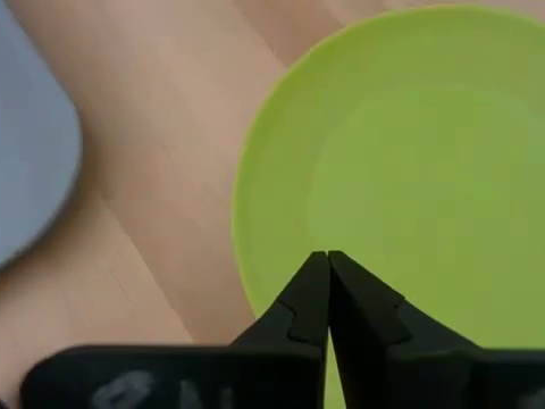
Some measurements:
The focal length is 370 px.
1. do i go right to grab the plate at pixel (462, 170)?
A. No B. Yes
B
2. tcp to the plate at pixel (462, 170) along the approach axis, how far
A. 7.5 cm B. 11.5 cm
B
